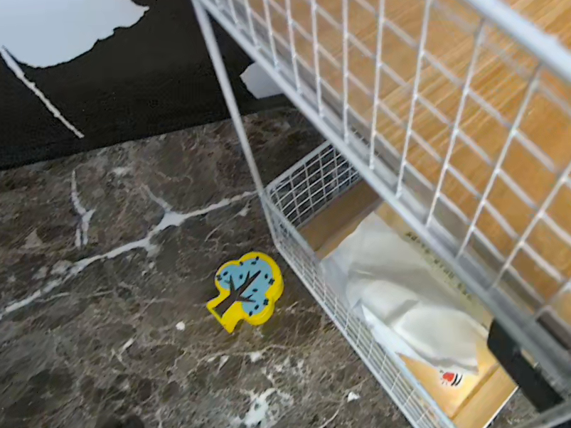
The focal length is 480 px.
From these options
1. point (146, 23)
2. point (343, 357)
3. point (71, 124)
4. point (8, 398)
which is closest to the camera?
point (343, 357)

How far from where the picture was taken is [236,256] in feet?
1.333

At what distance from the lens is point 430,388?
27.9 centimetres

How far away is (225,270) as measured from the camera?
0.387 m

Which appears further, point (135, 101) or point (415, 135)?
point (135, 101)

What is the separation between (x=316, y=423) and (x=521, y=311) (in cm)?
25.5

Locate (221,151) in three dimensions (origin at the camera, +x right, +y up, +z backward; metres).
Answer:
(-0.053, 0.055, -0.455)

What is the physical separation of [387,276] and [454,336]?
0.174 ft

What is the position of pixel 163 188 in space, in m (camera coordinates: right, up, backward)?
(-0.098, 0.022, -0.444)

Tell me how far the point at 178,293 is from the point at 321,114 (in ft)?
0.889

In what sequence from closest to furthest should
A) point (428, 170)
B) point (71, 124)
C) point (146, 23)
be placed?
point (428, 170) → point (146, 23) → point (71, 124)

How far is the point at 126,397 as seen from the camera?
1.222 feet

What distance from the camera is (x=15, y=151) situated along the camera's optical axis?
484 mm

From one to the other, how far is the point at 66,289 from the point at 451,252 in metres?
0.355

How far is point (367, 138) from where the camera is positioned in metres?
0.148

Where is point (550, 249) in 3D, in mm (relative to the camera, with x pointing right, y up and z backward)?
(71, -9, -118)

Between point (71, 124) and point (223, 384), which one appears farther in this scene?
point (71, 124)

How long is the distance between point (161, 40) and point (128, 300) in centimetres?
19.9

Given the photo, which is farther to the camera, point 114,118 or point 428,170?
point 114,118

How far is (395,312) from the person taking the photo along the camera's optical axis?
275 millimetres

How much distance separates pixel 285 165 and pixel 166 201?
0.336 feet

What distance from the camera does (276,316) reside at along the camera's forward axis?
380 millimetres

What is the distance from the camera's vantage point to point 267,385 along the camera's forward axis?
35.9cm
